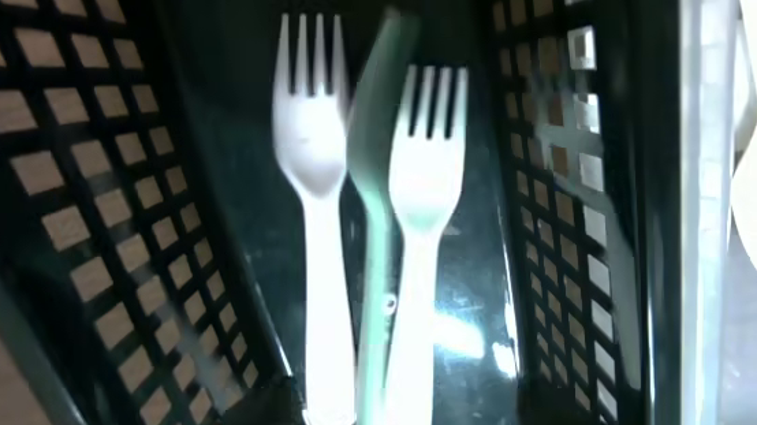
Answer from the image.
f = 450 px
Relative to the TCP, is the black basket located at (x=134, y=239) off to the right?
no
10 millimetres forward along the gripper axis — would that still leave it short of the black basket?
yes
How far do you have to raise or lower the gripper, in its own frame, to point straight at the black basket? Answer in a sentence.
Offset is 24 millimetres up.
